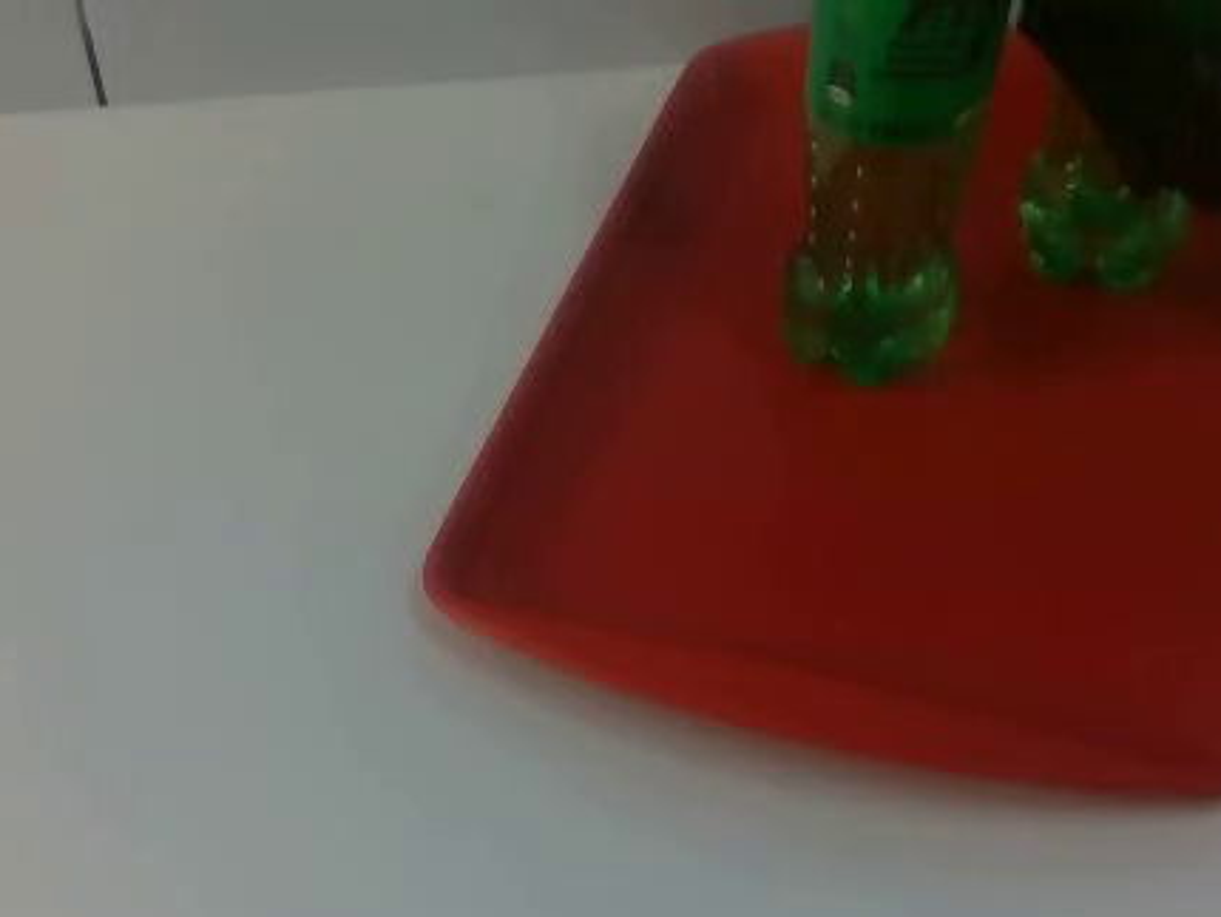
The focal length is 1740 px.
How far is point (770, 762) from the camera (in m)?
0.504
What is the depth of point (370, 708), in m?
0.517
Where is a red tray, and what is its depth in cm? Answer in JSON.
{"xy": [1012, 566], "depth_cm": 55.1}
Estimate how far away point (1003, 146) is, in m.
0.694
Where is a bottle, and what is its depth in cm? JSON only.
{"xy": [904, 69], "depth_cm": 51.0}
